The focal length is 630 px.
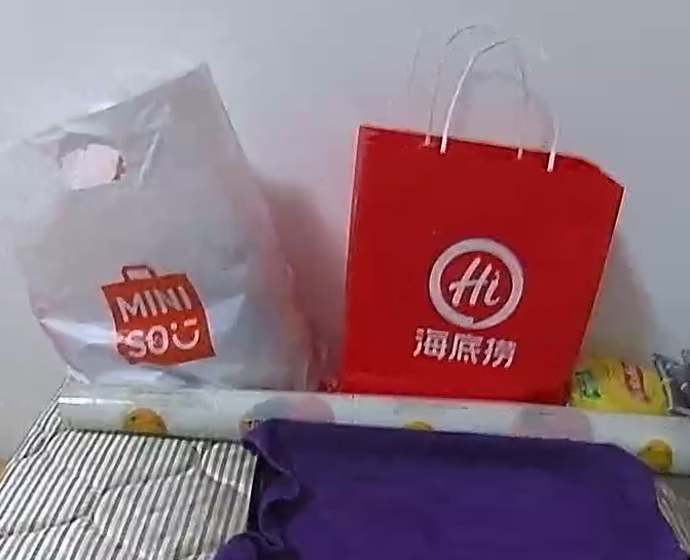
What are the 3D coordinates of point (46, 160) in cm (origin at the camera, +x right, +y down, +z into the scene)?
(-23.9, -11.0, 47.3)

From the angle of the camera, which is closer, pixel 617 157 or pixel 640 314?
pixel 617 157

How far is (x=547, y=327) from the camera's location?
1.879 feet

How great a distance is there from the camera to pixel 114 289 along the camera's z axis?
21.20 inches

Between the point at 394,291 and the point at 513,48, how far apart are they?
11.08 inches

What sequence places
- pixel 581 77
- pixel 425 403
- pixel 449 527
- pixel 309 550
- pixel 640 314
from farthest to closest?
pixel 640 314, pixel 581 77, pixel 425 403, pixel 449 527, pixel 309 550

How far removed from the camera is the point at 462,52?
604 mm

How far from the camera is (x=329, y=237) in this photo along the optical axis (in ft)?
2.206

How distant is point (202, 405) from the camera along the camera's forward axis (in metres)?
0.544

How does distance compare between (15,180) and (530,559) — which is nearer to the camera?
(530,559)

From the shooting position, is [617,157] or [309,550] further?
[617,157]

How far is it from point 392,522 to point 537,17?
0.505 metres

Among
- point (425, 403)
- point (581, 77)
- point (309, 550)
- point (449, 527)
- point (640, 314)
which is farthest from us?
point (640, 314)

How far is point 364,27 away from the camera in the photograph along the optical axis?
597 mm

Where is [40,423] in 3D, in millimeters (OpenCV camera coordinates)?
(-302, 126, 561)

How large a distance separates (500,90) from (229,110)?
269 millimetres

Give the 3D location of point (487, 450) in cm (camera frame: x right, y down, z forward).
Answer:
(12.9, 15.0, 54.2)

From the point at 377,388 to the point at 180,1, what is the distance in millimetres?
443

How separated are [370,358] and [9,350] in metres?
0.463

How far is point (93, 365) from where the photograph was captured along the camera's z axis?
56.0 centimetres

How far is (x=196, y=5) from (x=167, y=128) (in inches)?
8.44

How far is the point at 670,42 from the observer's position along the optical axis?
58.6 cm

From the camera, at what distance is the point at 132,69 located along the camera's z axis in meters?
0.609
